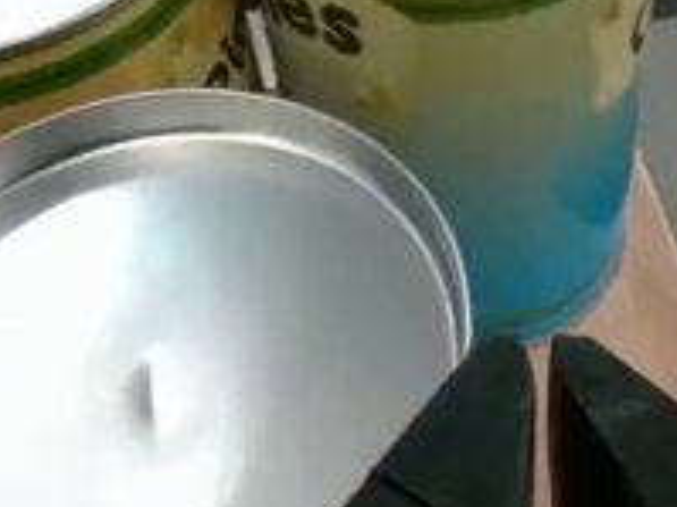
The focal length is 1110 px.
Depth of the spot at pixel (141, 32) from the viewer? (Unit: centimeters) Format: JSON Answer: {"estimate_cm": 15}
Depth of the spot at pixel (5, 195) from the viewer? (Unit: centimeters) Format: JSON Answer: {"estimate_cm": 15}
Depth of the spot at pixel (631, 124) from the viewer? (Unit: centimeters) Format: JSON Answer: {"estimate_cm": 19}
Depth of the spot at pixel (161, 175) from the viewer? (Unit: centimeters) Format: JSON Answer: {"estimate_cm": 15}
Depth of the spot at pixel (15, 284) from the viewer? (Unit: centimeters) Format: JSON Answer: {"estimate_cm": 14}
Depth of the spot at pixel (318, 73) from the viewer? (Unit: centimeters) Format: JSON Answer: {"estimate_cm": 17}
